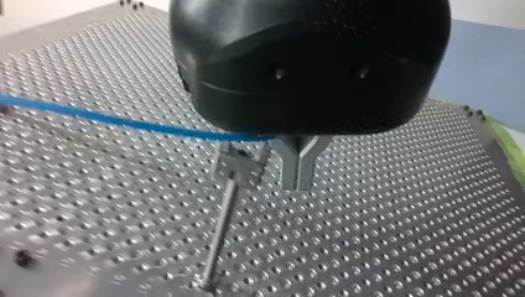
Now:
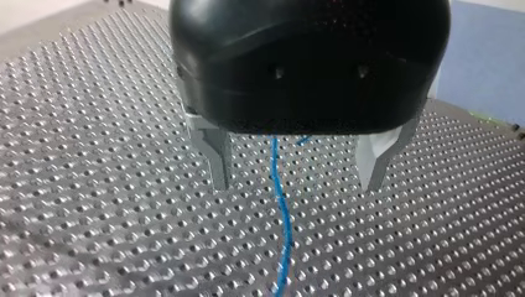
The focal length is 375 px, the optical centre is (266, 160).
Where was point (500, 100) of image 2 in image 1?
[453, 88]
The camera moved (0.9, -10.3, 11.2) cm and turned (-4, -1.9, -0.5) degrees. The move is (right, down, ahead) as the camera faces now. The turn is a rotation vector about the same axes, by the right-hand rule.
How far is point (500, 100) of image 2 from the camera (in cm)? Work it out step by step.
Same point in image 1: (453, 88)
Lens distortion: small
Without the rotation = (453, 88) rotated by (4, 1.9, 0.5) degrees = (473, 61)
Disparity in y = 61 − 100 = -39 px
Pixels from centre = 61 − 160 = -99 px
Depth = (focal length × move down − pixels from centre × move ahead) ÷ disparity = (375 × (-10.3) − (-99) × 11.2) ÷ (-39) = (-3862.5 − (-1108.8)) ÷ (-39) = -2753.7 ÷ (-39) = 70.6 cm
